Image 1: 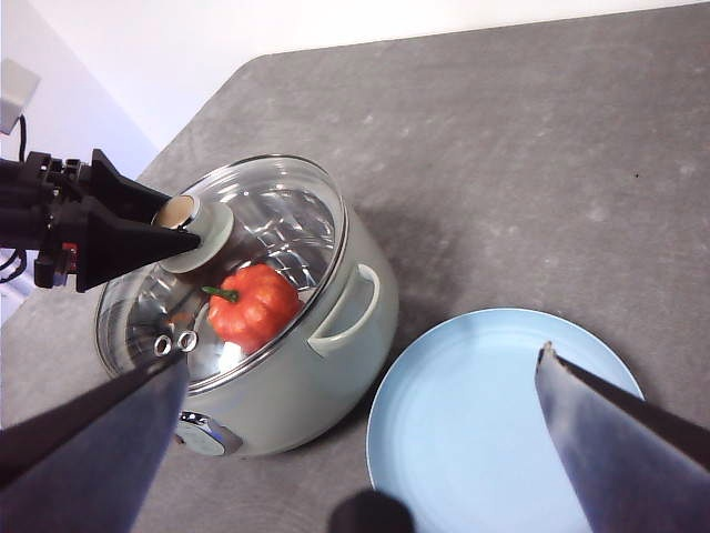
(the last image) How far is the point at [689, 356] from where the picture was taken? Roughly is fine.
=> 36 cm
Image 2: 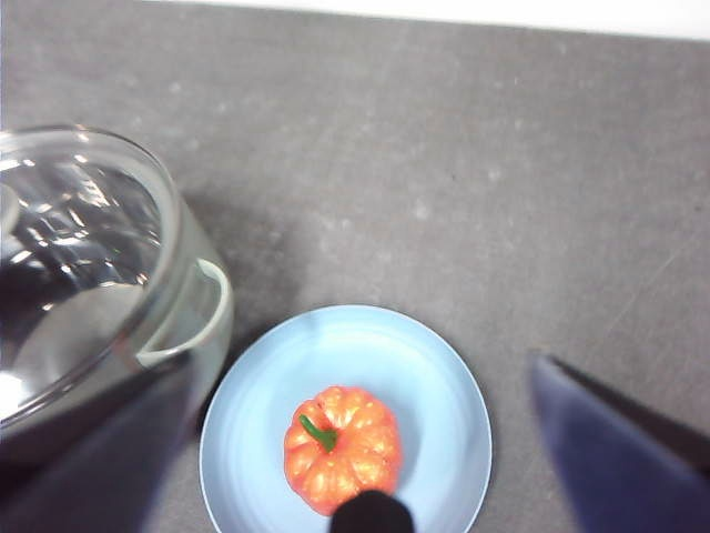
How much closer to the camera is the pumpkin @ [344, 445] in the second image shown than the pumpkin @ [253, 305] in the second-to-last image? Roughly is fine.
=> 11 cm
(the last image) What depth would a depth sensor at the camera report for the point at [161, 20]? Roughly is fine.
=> 73 cm
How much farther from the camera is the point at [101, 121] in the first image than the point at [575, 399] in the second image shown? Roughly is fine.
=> 135 cm
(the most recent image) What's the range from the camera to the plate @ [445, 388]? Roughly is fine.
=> 38 cm
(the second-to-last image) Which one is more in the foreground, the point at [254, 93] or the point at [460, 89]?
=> the point at [460, 89]
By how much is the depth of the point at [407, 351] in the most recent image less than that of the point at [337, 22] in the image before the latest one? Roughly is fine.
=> 48 cm
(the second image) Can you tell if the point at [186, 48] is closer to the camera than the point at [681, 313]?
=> no
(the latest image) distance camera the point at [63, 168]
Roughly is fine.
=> 38 cm
